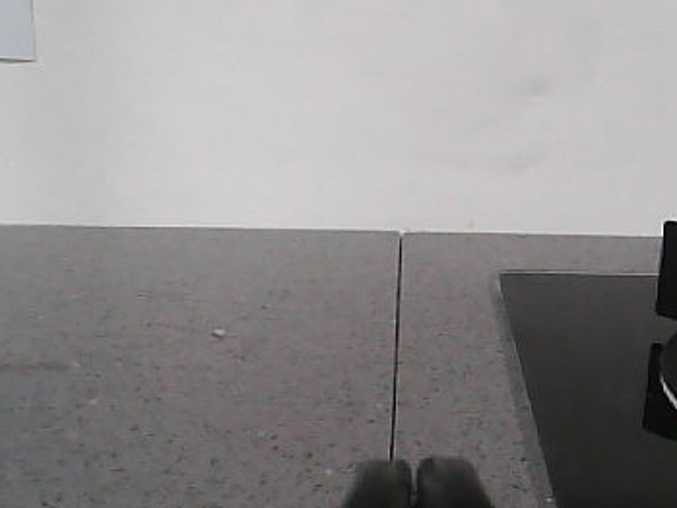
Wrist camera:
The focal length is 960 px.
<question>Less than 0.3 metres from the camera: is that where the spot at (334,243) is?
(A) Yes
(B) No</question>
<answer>B</answer>
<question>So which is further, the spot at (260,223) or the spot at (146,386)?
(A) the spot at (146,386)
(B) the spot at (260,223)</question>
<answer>B</answer>
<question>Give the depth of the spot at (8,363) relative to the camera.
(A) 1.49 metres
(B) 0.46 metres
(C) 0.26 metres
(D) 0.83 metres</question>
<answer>B</answer>
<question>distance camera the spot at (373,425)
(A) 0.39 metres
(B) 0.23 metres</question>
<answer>A</answer>
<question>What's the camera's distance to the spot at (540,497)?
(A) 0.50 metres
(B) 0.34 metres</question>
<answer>B</answer>
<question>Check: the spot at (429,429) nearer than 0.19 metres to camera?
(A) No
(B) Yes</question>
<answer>A</answer>
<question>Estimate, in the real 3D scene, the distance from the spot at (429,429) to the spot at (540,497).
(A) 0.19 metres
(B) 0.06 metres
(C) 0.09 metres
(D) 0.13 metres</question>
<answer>B</answer>
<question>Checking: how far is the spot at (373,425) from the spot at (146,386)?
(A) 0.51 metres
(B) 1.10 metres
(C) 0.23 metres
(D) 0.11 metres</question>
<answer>D</answer>
